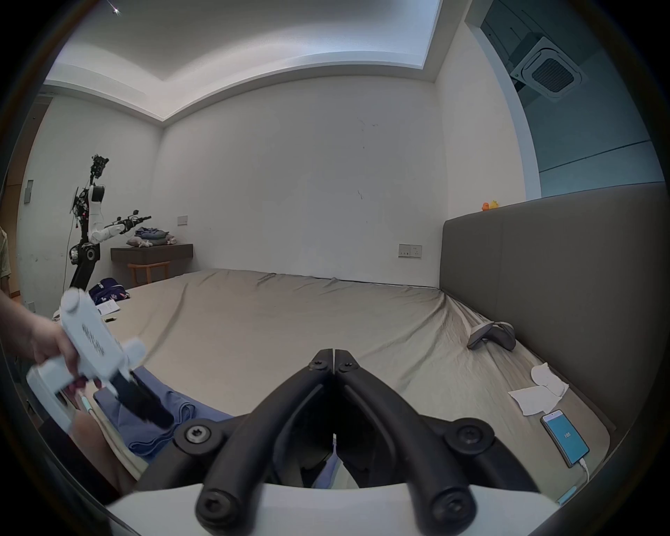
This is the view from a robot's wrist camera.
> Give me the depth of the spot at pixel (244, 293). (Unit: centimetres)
Somewhere near 100.4 centimetres.
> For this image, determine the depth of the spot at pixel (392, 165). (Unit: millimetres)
Depth: 1313 millimetres.
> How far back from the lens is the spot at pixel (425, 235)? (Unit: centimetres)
Estimated at 135.0 centimetres.
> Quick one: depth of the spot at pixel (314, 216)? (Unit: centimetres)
Looks like 144.7 centimetres.
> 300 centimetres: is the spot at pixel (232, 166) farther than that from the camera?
no
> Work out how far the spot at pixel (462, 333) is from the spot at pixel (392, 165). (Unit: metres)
1.231 metres or so.
